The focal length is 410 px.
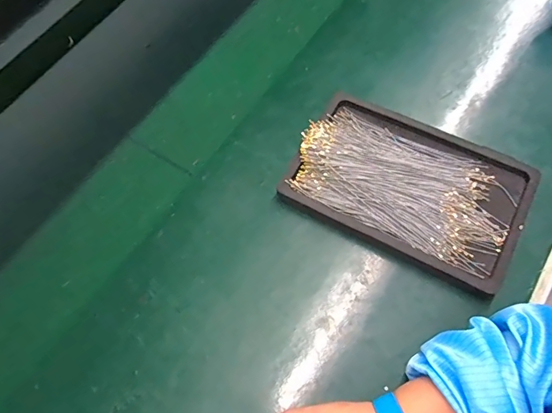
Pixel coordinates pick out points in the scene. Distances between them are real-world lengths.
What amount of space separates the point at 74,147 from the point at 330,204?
361 mm

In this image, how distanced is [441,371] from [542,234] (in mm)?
205

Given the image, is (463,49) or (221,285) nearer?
(221,285)

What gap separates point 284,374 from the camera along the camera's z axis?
1.275ft

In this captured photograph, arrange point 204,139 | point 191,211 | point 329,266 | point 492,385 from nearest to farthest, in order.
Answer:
point 492,385 → point 329,266 → point 191,211 → point 204,139

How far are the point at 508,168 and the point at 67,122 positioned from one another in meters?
0.552

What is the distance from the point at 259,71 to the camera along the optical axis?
0.561 metres

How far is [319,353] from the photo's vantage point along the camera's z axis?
1.284 feet

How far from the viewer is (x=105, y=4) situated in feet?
2.385

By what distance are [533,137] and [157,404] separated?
1.641ft

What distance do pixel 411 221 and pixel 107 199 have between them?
1.154ft

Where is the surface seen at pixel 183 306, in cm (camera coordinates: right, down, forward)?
(-9.4, 10.4, 42.6)

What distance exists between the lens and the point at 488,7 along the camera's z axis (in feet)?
1.877

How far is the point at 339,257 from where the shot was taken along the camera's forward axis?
42.6cm

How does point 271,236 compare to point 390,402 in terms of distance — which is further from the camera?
point 271,236

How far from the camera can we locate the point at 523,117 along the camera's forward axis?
0.479m

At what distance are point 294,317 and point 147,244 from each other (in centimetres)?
18.2

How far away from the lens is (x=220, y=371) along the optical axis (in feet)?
1.310

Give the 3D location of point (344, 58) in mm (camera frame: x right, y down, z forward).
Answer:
(91, -195, 542)

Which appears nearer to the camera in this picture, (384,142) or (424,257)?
(424,257)

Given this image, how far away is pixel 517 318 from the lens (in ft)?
1.031

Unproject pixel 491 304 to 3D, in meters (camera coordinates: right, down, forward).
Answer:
(0.208, 0.095, 0.379)

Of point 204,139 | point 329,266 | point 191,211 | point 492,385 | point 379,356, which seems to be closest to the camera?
point 492,385
